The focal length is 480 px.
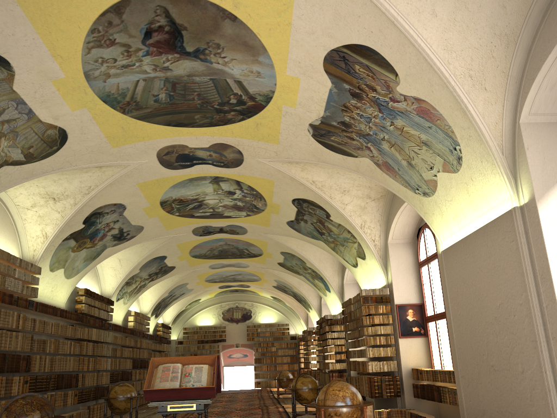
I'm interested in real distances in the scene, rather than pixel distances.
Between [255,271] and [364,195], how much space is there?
16695mm

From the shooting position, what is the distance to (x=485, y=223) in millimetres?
8629

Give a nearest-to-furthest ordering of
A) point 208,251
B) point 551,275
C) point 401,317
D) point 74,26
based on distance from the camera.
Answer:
point 551,275
point 74,26
point 401,317
point 208,251

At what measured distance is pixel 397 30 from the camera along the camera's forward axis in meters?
7.31

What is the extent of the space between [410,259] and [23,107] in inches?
442

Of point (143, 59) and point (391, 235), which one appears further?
point (391, 235)

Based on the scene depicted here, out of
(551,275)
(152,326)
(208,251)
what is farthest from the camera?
(152,326)

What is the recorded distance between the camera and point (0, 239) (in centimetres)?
1341

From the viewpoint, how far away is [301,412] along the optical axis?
15573mm

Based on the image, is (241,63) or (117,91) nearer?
(241,63)

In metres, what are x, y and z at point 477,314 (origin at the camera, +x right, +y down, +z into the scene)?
(3.72, 1.80, 9.04)

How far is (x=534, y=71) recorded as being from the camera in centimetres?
717

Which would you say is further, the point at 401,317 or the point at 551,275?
the point at 401,317

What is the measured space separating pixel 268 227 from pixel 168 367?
11460 millimetres

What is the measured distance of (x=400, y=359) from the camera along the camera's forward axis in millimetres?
14207

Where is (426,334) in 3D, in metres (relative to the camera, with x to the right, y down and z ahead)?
(4.40, 3.44, 14.32)

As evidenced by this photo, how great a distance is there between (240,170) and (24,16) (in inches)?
305

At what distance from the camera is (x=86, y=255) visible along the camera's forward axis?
56.7 feet

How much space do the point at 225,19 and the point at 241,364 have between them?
3643 cm

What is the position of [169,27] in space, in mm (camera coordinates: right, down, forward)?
(-1916, -3356, 8472)

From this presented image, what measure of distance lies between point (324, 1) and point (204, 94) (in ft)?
13.1

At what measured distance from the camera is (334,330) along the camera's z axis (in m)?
22.0

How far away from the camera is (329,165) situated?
1251 centimetres
